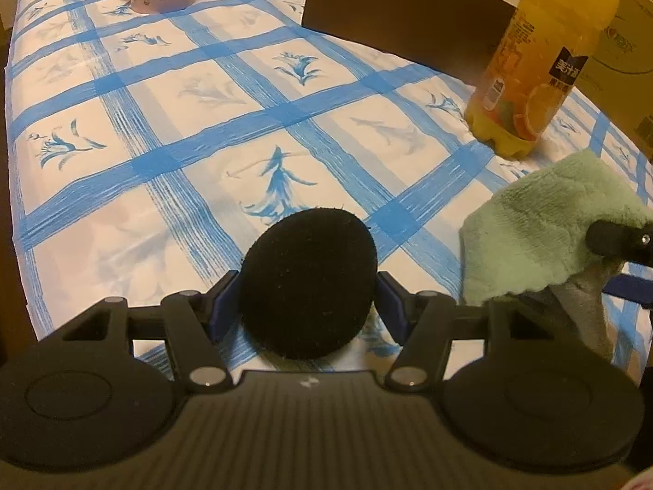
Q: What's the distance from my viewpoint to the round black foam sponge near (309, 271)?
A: 135 mm
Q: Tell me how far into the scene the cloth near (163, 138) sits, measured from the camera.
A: 223 mm
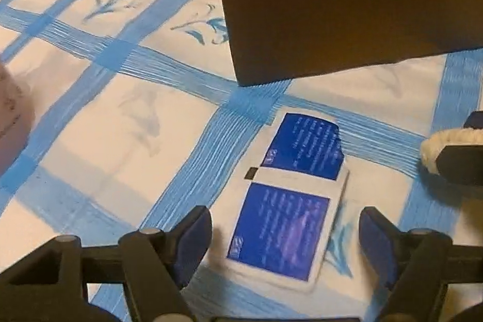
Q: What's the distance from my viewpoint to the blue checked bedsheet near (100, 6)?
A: 304 mm
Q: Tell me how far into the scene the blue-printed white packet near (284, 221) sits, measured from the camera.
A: 172 mm
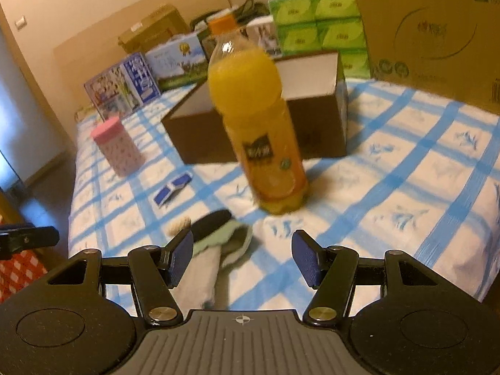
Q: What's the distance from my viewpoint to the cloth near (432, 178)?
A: 330 mm
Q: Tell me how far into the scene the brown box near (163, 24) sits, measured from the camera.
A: 1495 mm
